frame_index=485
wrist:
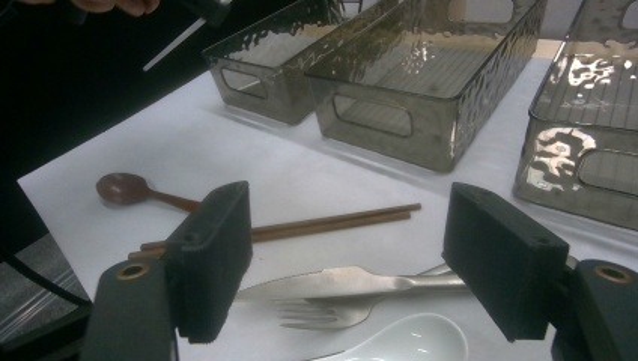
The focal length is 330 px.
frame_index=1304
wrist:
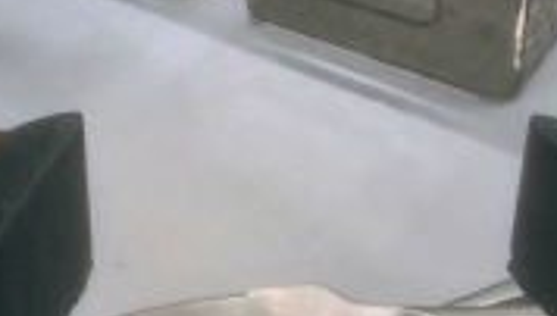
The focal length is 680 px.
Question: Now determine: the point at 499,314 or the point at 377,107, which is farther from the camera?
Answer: the point at 377,107

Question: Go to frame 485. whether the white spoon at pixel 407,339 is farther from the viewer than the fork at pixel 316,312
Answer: no

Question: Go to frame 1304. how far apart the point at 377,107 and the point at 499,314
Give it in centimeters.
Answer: around 11.4 cm

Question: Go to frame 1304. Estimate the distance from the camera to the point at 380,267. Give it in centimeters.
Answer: around 25.3 cm

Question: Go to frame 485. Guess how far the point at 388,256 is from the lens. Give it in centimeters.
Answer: around 24.3 cm

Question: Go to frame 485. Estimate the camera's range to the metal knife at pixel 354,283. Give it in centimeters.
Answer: around 21.7 cm

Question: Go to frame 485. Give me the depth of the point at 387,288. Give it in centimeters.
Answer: around 21.1 cm

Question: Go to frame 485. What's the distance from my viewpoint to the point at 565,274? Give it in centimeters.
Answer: around 6.7 cm

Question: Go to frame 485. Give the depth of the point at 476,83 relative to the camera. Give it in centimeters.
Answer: around 25.9 cm

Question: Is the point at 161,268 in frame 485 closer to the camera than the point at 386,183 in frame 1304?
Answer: yes

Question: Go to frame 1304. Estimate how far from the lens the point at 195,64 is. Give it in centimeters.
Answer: around 35.0 cm

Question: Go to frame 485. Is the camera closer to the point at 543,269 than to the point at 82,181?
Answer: yes

